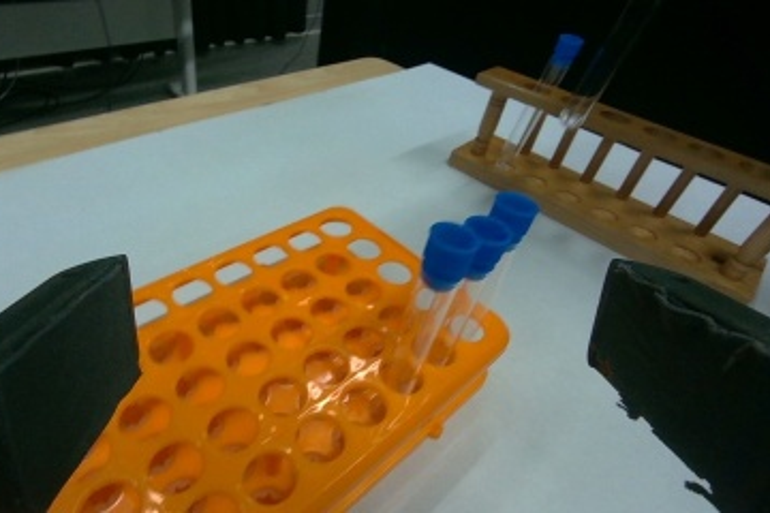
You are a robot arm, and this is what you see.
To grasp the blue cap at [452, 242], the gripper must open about 14 mm.
